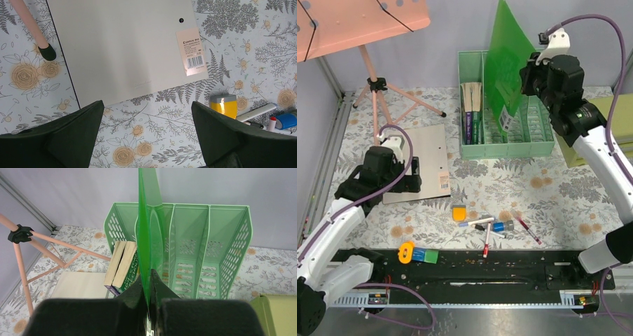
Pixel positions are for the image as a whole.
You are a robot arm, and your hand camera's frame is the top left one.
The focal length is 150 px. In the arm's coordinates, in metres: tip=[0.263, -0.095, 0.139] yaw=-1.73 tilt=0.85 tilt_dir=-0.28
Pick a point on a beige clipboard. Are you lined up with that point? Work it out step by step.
Beige clipboard: at (122, 45)
Going straight down, the gripper lands at: (138, 94)
Offset right in the image ≈ -0.029 m
Offset up in the image ≈ 0.084 m
Image right, in the arm's axes = (cos(yaw), sin(yaw)) = (cos(-1.73), sin(-1.73)) = (-0.159, -0.987)
Image up, in the arm's axes = (-sin(yaw), cos(yaw)) = (0.987, -0.159)
Move = offset right × image right + offset up × image up = -0.029 × (-0.159, -0.987) + 0.084 × (0.987, -0.159) = (0.088, 0.015) m
Target = tip + move = (0.263, -0.095) + (0.088, 0.015) = (0.351, -0.080) m
Distance to move = √(0.088² + 0.015²) = 0.089 m
Lined up (within 0.02 m)? 0.089 ≥ 0.02, so no
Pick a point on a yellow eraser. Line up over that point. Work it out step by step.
Yellow eraser: at (224, 105)
Going straight down, the gripper lands at: (138, 94)
Offset right in the image ≈ 0.157 m
Offset up in the image ≈ -0.020 m
Image right, in the arm's axes = (cos(yaw), sin(yaw)) = (cos(-1.73), sin(-1.73)) = (-0.159, -0.987)
Image up, in the arm's axes = (-sin(yaw), cos(yaw)) = (0.987, -0.159)
Move = offset right × image right + offset up × image up = 0.157 × (-0.159, -0.987) + (-0.020) × (0.987, -0.159) = (-0.045, -0.152) m
Target = tip + move = (0.263, -0.095) + (-0.045, -0.152) = (0.218, -0.247) m
Distance to move = √((-0.045)² + (-0.152)²) = 0.159 m
Already lined up (within 0.02 m)? 0.159 ≥ 0.02, so no
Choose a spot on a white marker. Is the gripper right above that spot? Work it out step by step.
White marker: at (257, 112)
Going straight down, the gripper lands at: (138, 94)
Offset right in the image ≈ 0.239 m
Offset up in the image ≈ -0.040 m
Image right, in the arm's axes = (cos(yaw), sin(yaw)) = (cos(-1.73), sin(-1.73)) = (-0.159, -0.987)
Image up, in the arm's axes = (-sin(yaw), cos(yaw)) = (0.987, -0.159)
Move = offset right × image right + offset up × image up = 0.239 × (-0.159, -0.987) + (-0.040) × (0.987, -0.159) = (-0.077, -0.230) m
Target = tip + move = (0.263, -0.095) + (-0.077, -0.230) = (0.186, -0.325) m
Distance to move = √((-0.077)² + (-0.230)²) = 0.243 m
Lined up (within 0.02 m)? 0.243 ≥ 0.02, so no
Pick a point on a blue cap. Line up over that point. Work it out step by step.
Blue cap: at (286, 120)
Going straight down, the gripper lands at: (138, 94)
Offset right in the image ≈ 0.289 m
Offset up in the image ≈ -0.054 m
Image right, in the arm's axes = (cos(yaw), sin(yaw)) = (cos(-1.73), sin(-1.73)) = (-0.159, -0.987)
Image up, in the arm's axes = (-sin(yaw), cos(yaw)) = (0.987, -0.159)
Move = offset right × image right + offset up × image up = 0.289 × (-0.159, -0.987) + (-0.054) × (0.987, -0.159) = (-0.099, -0.277) m
Target = tip + move = (0.263, -0.095) + (-0.099, -0.277) = (0.164, -0.372) m
Distance to move = √((-0.099)² + (-0.277)²) = 0.294 m
Already lined up (within 0.02 m)? 0.294 ≥ 0.02, so no
